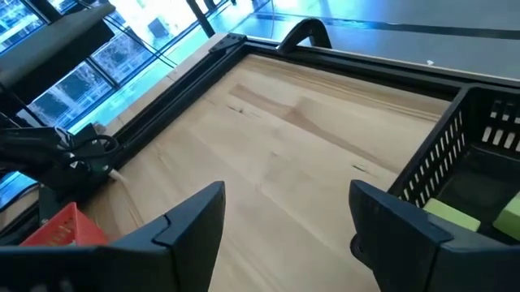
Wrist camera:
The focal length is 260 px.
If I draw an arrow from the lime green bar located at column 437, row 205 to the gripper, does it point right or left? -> left
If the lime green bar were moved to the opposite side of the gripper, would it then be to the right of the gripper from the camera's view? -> no
